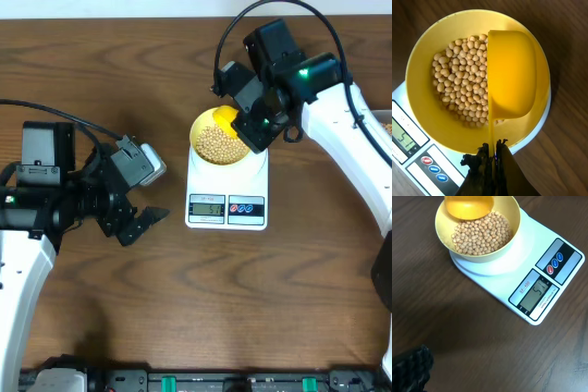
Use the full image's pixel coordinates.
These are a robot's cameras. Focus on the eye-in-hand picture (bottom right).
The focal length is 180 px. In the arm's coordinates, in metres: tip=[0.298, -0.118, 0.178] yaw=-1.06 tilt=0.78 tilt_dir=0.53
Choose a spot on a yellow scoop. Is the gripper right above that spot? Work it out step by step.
Yellow scoop: pixel (468, 206)
Where the gripper would land: (517, 354)
Offset right in the picture ≈ -0.073 m
Offset up in the picture ≈ 0.206 m
Picture right, in the arm's axes = (cos(yaw), sin(yaw)) = (cos(-1.06), sin(-1.06)) = (0.489, -0.872)
Picture up, in the arm's axes = (-sin(yaw), cos(yaw)) = (0.872, 0.489)
Move = offset right × picture right + offset up × picture up = -0.073 × (0.489, -0.872) + 0.206 × (0.872, 0.489) = (0.144, 0.164) m
Goal = tip + move = (0.298, -0.118) + (0.144, 0.164) = (0.442, 0.046) m
Length of the move = √(0.144² + 0.164²) = 0.218 m
Lined up (within 0.02 m)? 0.218 ≥ 0.02, so no
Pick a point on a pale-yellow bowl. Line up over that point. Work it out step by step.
Pale-yellow bowl: pixel (478, 229)
Where the gripper would land: (517, 354)
Offset right in the picture ≈ -0.062 m
Offset up in the picture ≈ 0.187 m
Picture right, in the arm's axes = (cos(yaw), sin(yaw)) = (cos(-1.06), sin(-1.06)) = (0.489, -0.872)
Picture up, in the arm's axes = (-sin(yaw), cos(yaw)) = (0.872, 0.489)
Move = offset right × picture right + offset up × picture up = -0.062 × (0.489, -0.872) + 0.187 × (0.872, 0.489) = (0.133, 0.146) m
Goal = tip + move = (0.298, -0.118) + (0.133, 0.146) = (0.431, 0.028) m
Length of the move = √(0.133² + 0.146²) = 0.197 m
Already lined up (within 0.02 m)? 0.197 ≥ 0.02, so no
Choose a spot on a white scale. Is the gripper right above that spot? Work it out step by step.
White scale: pixel (550, 278)
Where the gripper would land: (517, 354)
Offset right in the picture ≈ 0.052 m
Offset up in the picture ≈ 0.118 m
Picture right, in the arm's axes = (cos(yaw), sin(yaw)) = (cos(-1.06), sin(-1.06)) = (0.489, -0.872)
Picture up, in the arm's axes = (-sin(yaw), cos(yaw)) = (0.872, 0.489)
Move = offset right × picture right + offset up × picture up = 0.052 × (0.489, -0.872) + 0.118 × (0.872, 0.489) = (0.128, 0.012) m
Goal = tip + move = (0.298, -0.118) + (0.128, 0.012) = (0.426, -0.106) m
Length of the move = √(0.128² + 0.012²) = 0.129 m
Lined up (within 0.02 m)? 0.129 ≥ 0.02, so no
